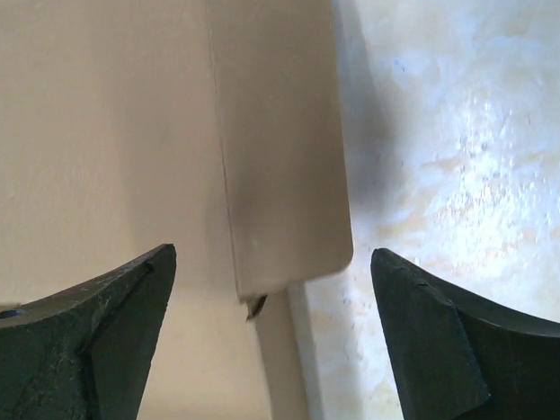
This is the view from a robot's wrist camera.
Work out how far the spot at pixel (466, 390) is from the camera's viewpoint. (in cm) 7.6 cm
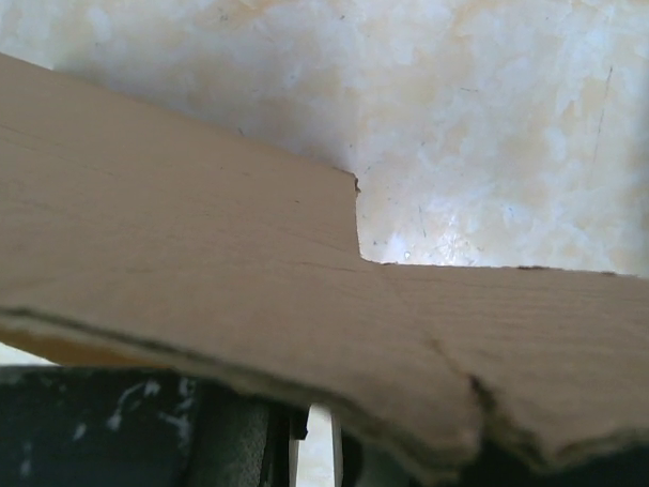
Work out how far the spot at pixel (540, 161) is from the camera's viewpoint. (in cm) 30.4 cm
